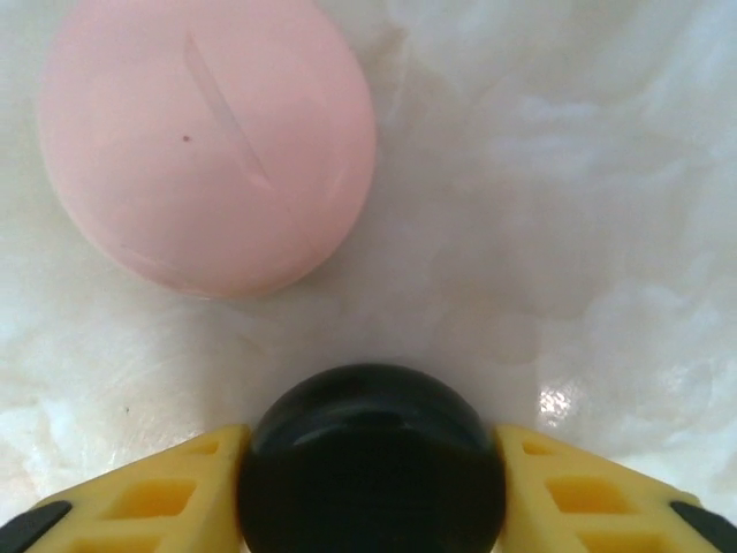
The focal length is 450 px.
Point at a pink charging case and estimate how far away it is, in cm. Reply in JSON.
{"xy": [209, 126], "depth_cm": 6.1}
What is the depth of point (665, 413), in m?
0.093
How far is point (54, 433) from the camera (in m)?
0.095
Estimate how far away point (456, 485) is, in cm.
7.4
